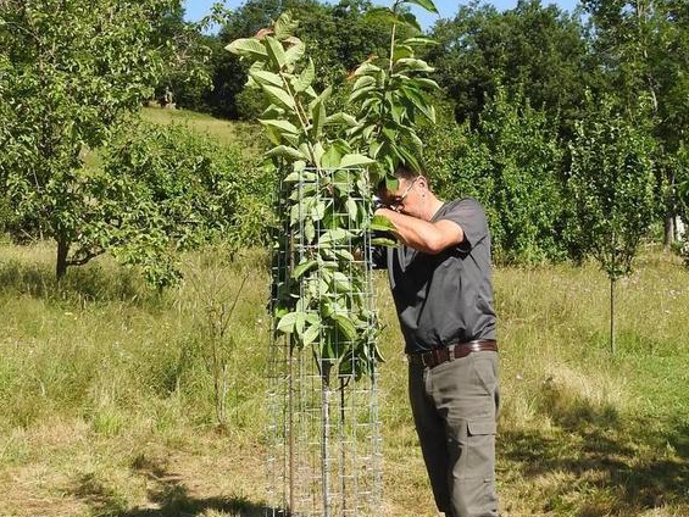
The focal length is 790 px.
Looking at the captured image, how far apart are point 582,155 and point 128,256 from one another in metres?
5.61

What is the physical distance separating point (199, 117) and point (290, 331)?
4460 cm

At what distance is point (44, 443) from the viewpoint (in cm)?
559

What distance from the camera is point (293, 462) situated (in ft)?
9.71

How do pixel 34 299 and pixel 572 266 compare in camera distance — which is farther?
pixel 572 266

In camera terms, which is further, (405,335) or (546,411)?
(546,411)

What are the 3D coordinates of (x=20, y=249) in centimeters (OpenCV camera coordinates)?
(-477, -13, 1190)

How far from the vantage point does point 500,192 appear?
17.1m

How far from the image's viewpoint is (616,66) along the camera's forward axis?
35811 mm

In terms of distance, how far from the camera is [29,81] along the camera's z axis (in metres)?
7.46

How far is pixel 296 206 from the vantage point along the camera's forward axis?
2.84 metres

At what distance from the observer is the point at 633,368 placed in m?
8.05

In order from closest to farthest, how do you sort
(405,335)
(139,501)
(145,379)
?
(405,335)
(139,501)
(145,379)

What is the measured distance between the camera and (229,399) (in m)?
6.32

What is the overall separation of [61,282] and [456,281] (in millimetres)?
6506

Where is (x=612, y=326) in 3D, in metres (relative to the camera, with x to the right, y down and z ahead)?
(3.03, 0.76, 8.85)

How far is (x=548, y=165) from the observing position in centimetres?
1760

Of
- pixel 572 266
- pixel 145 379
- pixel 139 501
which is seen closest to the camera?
pixel 139 501

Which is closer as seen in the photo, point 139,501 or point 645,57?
point 139,501

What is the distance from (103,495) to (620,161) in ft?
23.4

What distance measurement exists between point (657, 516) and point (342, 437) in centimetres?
230

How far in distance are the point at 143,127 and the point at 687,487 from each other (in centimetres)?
652

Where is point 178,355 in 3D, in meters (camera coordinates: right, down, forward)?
(-1.36, 0.80, 6.57)
